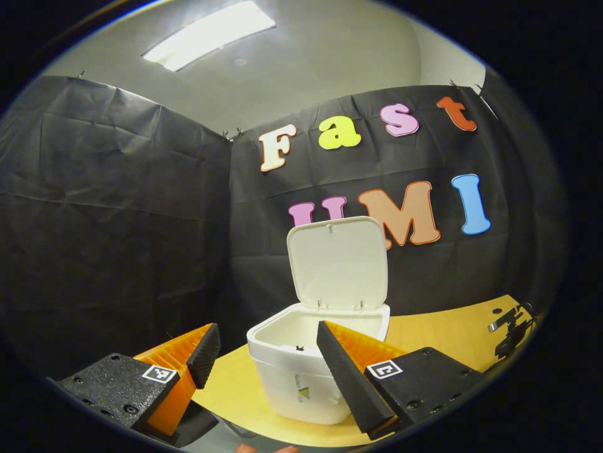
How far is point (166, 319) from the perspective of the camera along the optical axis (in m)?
0.616

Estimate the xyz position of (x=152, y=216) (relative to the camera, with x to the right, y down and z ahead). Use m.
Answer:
(-0.589, -0.047, 0.634)

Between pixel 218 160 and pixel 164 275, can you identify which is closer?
pixel 164 275

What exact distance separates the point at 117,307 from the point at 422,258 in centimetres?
124.5

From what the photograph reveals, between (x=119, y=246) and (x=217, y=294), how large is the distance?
621 millimetres

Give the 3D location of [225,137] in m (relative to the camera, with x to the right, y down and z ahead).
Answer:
(-0.487, -0.688, 1.144)

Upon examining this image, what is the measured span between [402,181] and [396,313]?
0.677m

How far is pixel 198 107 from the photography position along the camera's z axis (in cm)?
161.4

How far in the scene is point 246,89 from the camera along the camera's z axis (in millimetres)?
1573

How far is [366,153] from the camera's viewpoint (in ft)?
2.856

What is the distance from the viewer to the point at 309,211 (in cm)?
97.7

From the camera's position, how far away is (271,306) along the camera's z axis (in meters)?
1.059

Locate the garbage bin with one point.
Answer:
(304,384)

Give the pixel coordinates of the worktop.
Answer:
[443,330]

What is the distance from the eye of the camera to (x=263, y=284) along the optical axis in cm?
107.4

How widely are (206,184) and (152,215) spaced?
401 mm

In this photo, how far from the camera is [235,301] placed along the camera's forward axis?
110.6 centimetres

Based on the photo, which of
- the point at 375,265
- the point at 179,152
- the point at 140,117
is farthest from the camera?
the point at 179,152

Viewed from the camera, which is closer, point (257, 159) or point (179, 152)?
point (179, 152)
